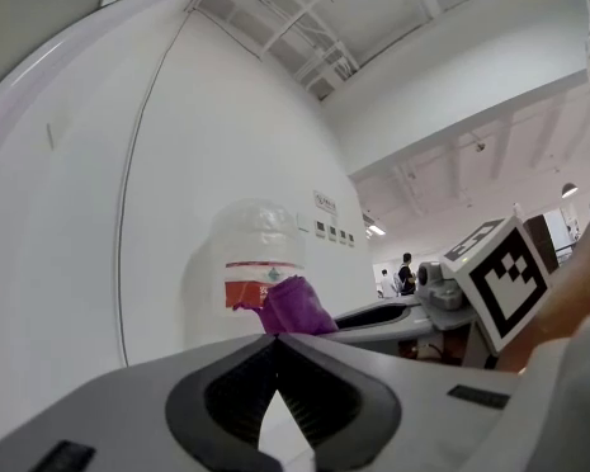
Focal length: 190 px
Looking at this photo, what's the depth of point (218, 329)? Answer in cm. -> approx. 51.1cm
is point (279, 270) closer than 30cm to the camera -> no
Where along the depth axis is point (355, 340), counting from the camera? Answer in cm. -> approx. 13.5cm
